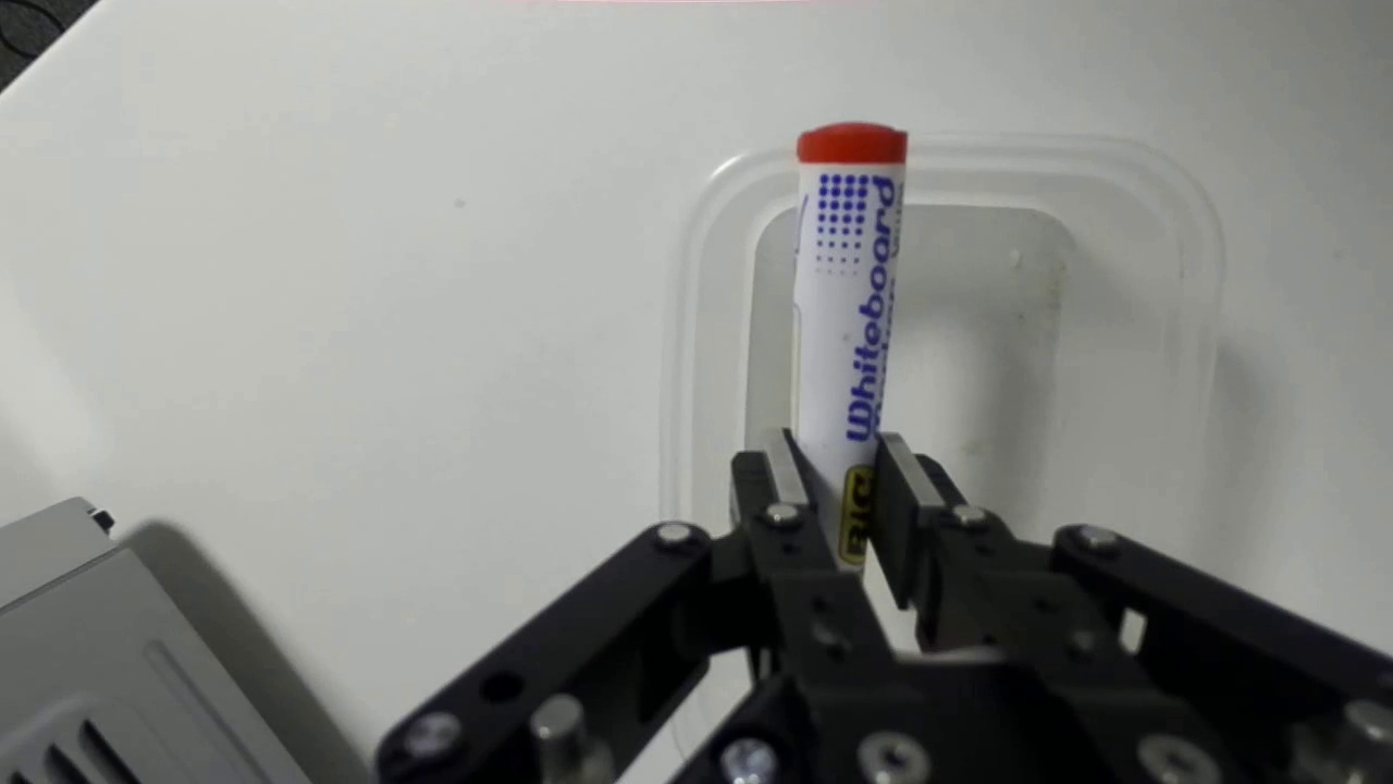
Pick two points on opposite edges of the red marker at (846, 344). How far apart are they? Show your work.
Actual span ≈ 1.7 cm
Edges: (797, 342), (888, 347)
Span in the image = √((888 - 797)² + (347 - 342)²) = 91 px
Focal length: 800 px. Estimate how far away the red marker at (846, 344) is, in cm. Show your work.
Depth = focal length · actual span / span in the image = 800 · 1.7 / 91 = 14.9 cm
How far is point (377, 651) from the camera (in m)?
0.292
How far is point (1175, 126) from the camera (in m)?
0.201
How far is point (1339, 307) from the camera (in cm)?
20.7
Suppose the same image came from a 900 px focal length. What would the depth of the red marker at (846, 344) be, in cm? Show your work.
Depth = focal length · actual span / span in the image = 900 · 1.7 / 91 = 16.8 cm
